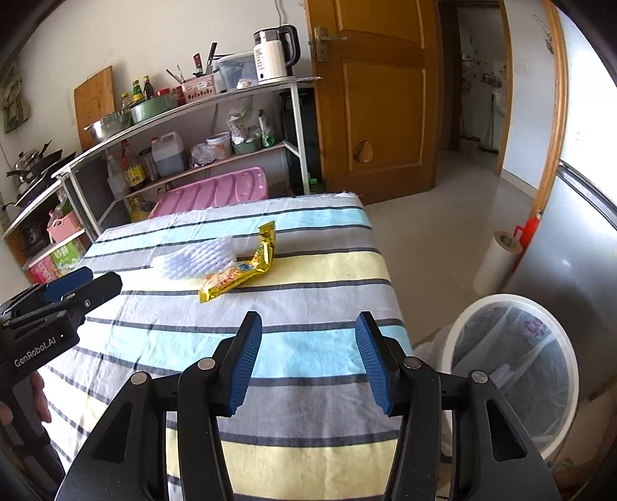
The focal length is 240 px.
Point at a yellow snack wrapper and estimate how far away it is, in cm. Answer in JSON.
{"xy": [217, 284], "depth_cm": 23.5}
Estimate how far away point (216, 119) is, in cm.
104.9
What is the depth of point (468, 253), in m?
0.956
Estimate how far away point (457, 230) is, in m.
1.089
